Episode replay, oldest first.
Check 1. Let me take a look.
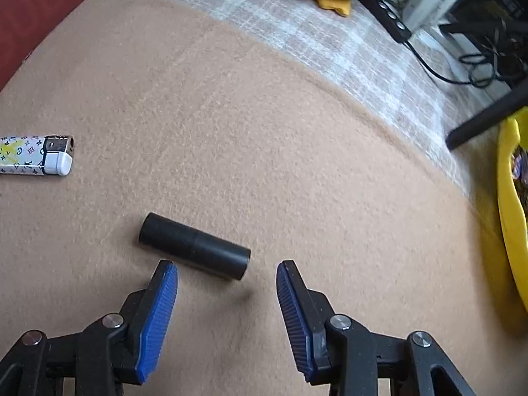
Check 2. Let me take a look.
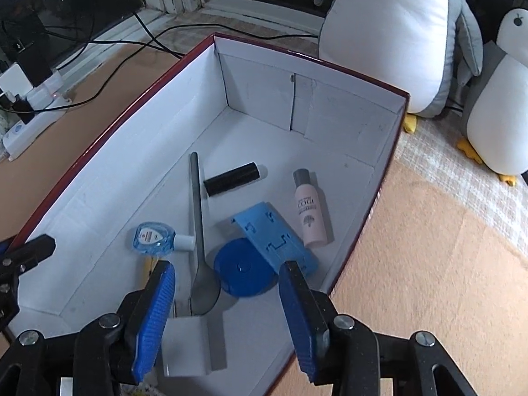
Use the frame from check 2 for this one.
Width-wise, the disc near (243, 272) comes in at 4.2 cm.
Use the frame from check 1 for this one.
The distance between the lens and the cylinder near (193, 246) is 12.8 cm.
